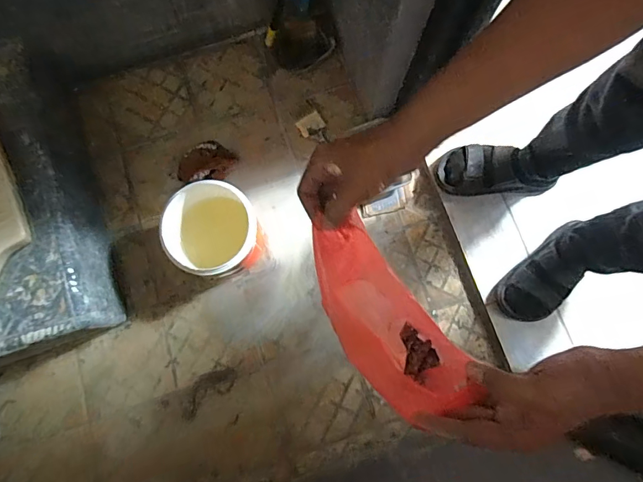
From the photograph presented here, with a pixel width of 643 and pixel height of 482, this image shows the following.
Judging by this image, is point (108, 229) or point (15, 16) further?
point (108, 229)

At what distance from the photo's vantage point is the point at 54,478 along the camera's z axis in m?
0.916

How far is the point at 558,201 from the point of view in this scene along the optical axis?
1.335 m

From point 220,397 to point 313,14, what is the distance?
0.881m

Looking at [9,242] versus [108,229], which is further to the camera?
[108,229]

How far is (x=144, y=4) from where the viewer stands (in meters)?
0.898

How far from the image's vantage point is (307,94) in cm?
108.2

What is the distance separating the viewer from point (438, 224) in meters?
1.022

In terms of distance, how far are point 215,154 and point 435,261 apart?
0.573 meters

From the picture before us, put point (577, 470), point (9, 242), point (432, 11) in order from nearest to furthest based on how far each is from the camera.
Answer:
point (577, 470) → point (432, 11) → point (9, 242)

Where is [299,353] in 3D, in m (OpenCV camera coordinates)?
(-0.049, 0.249, 0.978)

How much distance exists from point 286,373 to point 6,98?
0.825 meters

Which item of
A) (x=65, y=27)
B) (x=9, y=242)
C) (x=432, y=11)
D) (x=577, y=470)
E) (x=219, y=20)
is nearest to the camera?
(x=577, y=470)

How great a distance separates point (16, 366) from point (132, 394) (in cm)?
27.0

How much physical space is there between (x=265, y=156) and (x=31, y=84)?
0.512 metres

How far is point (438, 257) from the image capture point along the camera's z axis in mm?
1015

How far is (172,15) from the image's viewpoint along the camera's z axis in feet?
3.124

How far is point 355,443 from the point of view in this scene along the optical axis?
0.925m

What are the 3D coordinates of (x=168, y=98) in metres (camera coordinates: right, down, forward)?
(-0.381, -0.354, 1.055)

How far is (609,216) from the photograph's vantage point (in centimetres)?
82.7

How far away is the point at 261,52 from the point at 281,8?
5.79 inches

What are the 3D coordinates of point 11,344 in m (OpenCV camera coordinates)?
(-0.564, 0.186, 0.785)
